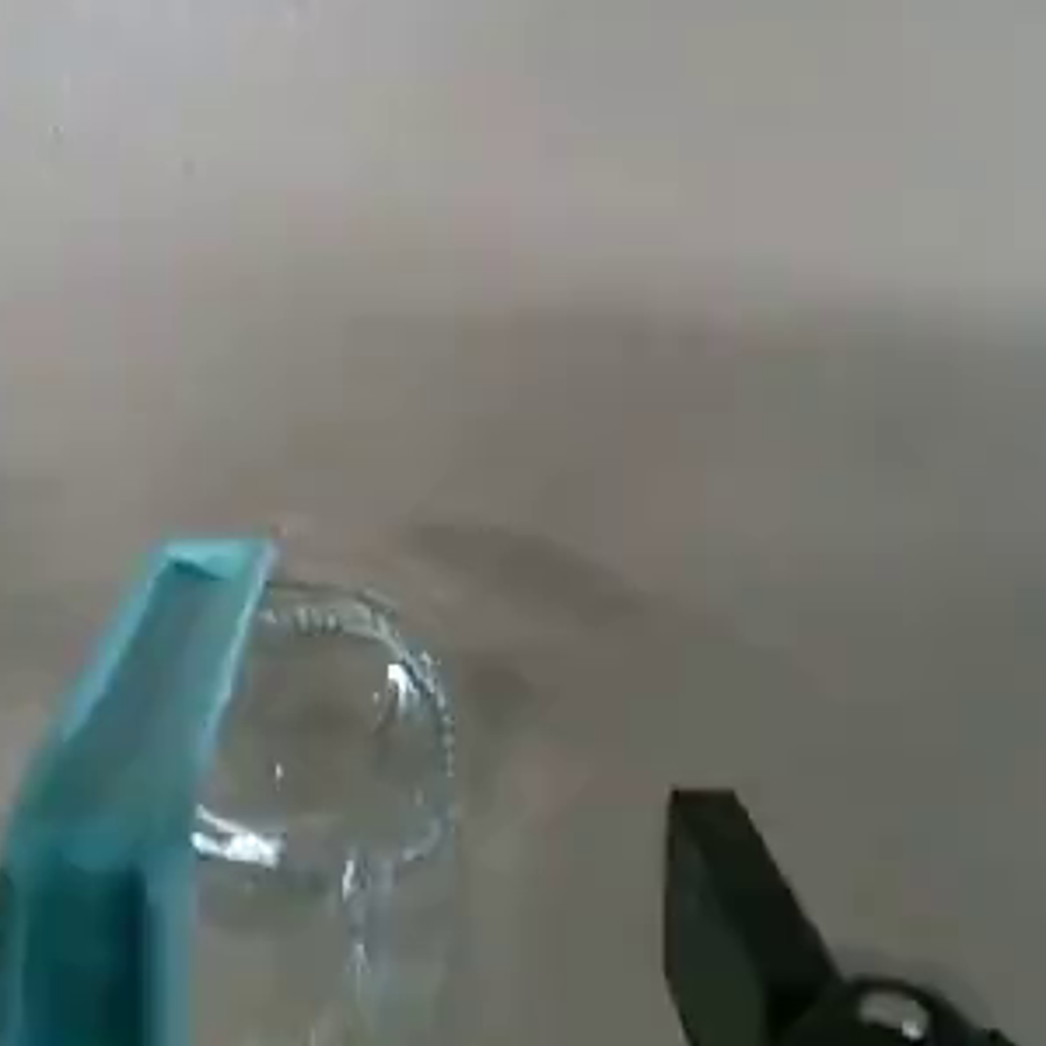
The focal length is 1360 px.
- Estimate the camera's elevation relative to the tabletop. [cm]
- 26.8 centimetres
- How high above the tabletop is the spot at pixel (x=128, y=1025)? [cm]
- 14.7 centimetres
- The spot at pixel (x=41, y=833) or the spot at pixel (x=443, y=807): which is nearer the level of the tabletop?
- The spot at pixel (x=443, y=807)
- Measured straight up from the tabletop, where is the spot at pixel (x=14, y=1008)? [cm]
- 14.8 centimetres
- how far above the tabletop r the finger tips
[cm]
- 12.4 centimetres
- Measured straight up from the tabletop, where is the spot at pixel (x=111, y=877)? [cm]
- 14.6 centimetres
